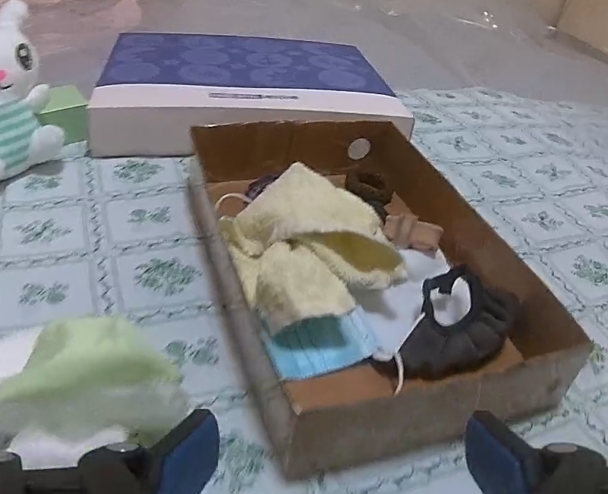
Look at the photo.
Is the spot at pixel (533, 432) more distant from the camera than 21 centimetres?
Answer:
yes
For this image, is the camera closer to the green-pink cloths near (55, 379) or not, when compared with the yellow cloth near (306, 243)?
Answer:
yes
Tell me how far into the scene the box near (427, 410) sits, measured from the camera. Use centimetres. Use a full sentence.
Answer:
The box near (427, 410) has a depth from the camera of 31.2 centimetres.
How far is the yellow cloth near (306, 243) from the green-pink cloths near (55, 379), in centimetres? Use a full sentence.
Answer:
The estimated distance from the green-pink cloths near (55, 379) to the yellow cloth near (306, 243) is 21.4 centimetres.
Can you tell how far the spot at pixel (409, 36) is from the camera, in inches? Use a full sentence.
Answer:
Along the camera's viewing axis, the spot at pixel (409, 36) is 45.6 inches out.
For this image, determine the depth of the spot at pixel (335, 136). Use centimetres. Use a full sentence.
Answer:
The distance between the lens and the spot at pixel (335, 136) is 58.3 centimetres.
